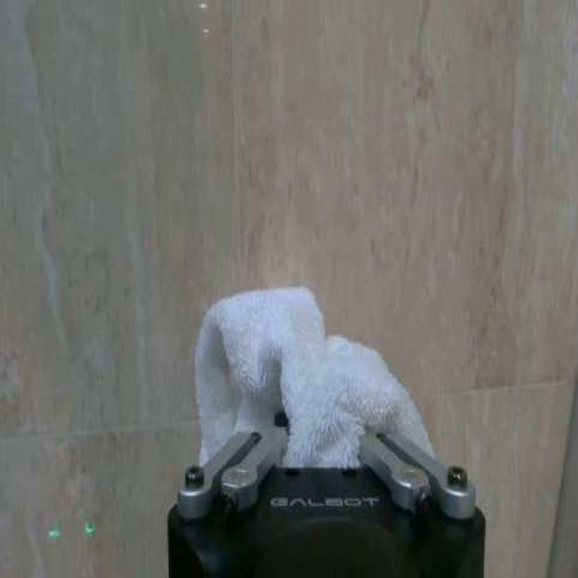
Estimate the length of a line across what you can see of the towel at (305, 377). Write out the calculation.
Actual size ~ 10.2 cm
Endpoints: (195, 377), (394, 377)
Size in the image = 394 - 195 = 199 px
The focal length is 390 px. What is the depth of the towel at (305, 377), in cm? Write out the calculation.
Depth = focal length * actual size / size in the image = 390 * 10.2 / 199 = 20.0 cm
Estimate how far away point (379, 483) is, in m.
0.143
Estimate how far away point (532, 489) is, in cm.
30.1
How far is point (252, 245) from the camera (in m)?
0.239
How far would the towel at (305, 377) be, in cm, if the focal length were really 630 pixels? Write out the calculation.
Depth = focal length * actual size / size in the image = 630 * 10.2 / 199 = 32.3 cm
